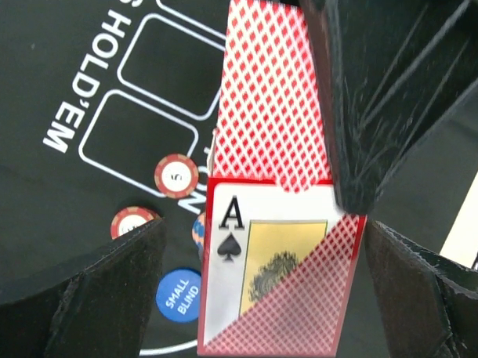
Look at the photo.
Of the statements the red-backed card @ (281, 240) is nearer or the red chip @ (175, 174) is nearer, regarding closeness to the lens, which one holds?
the red-backed card is nearer

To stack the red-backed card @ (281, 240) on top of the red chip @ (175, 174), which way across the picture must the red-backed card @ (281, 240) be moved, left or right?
left

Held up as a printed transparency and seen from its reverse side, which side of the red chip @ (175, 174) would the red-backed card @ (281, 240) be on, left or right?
left

